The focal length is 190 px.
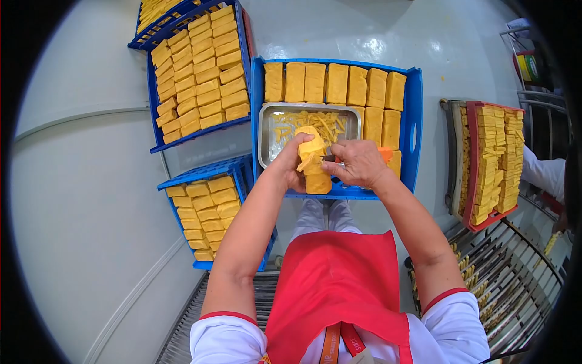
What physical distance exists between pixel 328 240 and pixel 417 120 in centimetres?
51.4

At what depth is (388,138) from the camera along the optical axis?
554 millimetres

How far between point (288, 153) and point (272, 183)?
0.228 ft

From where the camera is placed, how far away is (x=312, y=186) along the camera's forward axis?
0.411 m

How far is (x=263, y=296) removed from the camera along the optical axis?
101.0cm

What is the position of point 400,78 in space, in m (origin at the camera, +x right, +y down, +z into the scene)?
(0.346, -0.360, 0.468)

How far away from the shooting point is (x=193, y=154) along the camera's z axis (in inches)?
41.91

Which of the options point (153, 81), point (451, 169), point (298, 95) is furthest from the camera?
point (451, 169)

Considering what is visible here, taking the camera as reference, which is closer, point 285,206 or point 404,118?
point 404,118

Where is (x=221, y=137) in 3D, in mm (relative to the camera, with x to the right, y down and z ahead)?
(-448, -298, 1033)

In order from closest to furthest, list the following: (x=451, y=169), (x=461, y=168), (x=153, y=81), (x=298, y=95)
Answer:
1. (x=298, y=95)
2. (x=153, y=81)
3. (x=461, y=168)
4. (x=451, y=169)

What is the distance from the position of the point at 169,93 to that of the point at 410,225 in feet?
3.793

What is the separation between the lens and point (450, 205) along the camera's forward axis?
938mm

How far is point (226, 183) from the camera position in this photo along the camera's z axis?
797 millimetres

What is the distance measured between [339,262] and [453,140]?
1.021 meters

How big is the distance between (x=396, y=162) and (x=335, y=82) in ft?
1.114

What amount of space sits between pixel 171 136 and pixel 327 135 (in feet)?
2.638

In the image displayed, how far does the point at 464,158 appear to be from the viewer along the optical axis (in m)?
0.756

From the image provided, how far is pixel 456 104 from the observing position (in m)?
0.669

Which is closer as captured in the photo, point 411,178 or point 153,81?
point 411,178

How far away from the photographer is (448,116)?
30.67 inches

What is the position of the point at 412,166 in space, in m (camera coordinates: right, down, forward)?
(0.403, -0.072, 0.549)
